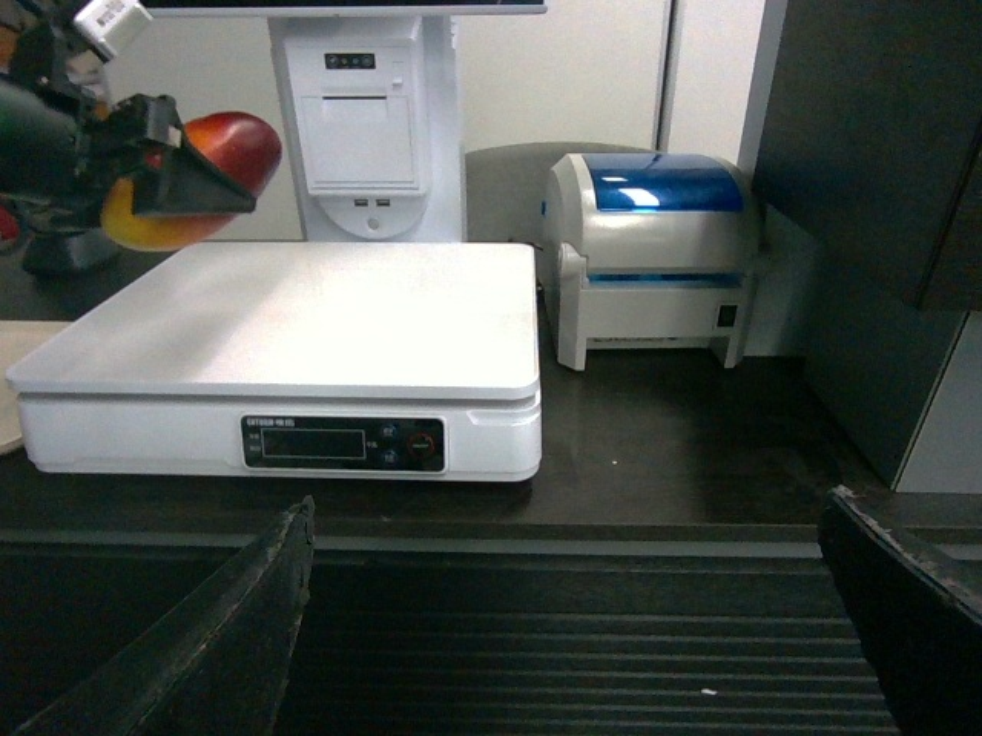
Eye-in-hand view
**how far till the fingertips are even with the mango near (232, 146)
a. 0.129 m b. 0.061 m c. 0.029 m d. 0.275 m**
d

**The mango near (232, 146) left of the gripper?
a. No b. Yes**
b

